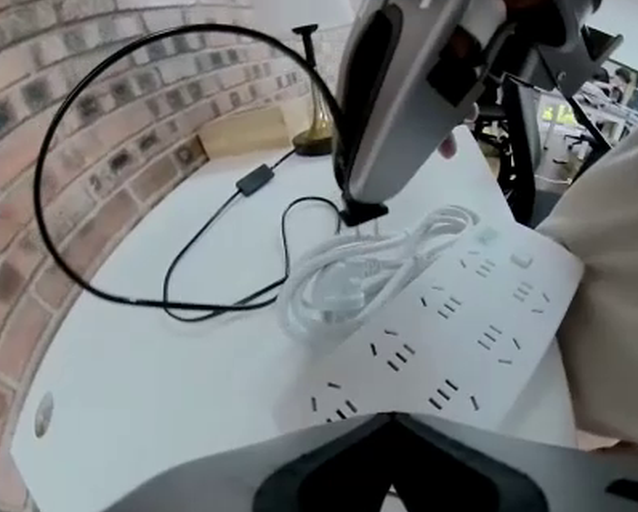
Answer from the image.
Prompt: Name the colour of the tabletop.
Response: White

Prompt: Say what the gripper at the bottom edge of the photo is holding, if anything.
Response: Nothing visible

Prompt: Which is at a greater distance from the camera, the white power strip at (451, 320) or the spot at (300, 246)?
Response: The spot at (300, 246)

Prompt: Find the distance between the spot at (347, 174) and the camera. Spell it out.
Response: Twelve centimetres

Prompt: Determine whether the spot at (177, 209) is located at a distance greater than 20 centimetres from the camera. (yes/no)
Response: Yes

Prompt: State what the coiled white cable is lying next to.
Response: The coiled white cable is next to the white power strip on the table.

